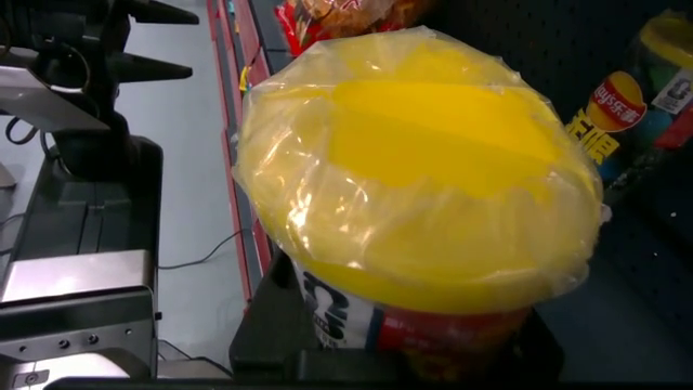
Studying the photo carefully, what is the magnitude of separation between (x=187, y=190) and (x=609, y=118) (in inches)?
52.35

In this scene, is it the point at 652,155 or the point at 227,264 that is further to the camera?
the point at 227,264

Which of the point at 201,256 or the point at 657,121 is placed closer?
the point at 657,121

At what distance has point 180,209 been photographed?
128.9 centimetres

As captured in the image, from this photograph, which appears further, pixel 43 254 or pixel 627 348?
pixel 43 254

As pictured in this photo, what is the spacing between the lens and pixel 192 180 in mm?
1373

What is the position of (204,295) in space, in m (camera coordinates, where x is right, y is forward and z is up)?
(-0.440, 1.120, -0.314)

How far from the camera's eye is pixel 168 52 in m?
1.88

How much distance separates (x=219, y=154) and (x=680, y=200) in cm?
140.6

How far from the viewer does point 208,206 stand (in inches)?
51.40

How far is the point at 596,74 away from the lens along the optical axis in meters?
0.40

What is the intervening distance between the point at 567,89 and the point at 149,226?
752mm

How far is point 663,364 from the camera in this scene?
0.32 metres

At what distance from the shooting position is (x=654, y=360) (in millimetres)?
317

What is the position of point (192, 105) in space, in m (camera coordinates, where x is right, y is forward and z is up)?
(-0.697, 1.632, 0.415)

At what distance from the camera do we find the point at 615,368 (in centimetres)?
30.2

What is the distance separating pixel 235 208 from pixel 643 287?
1162 millimetres

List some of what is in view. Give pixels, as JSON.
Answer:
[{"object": "lid", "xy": [422, 163]}]
